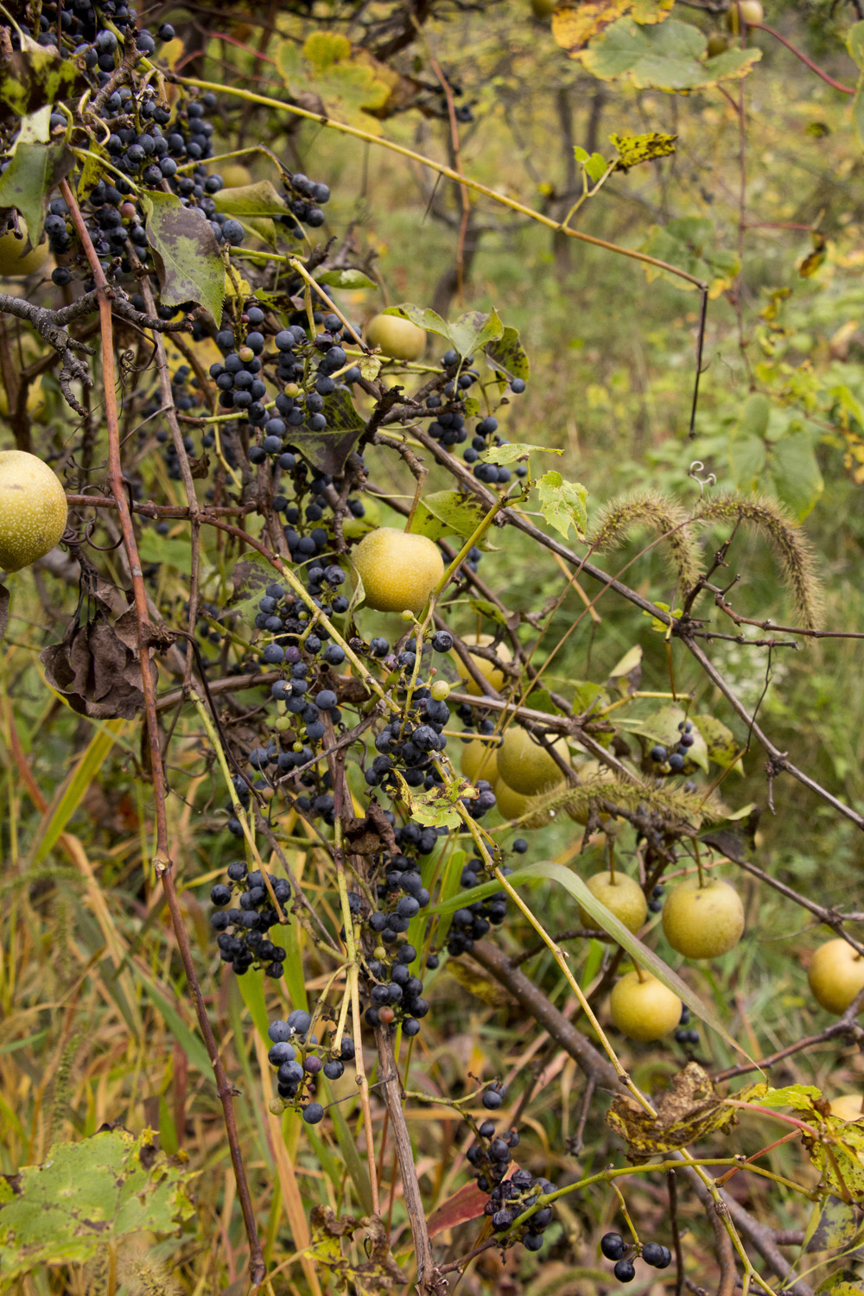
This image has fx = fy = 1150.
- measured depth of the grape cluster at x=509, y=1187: 0.620 meters
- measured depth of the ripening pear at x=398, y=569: 0.654 meters
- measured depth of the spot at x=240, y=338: 0.662 meters
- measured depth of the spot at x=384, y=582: 0.653 meters
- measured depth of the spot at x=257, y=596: 0.662 meters
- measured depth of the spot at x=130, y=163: 0.648 meters
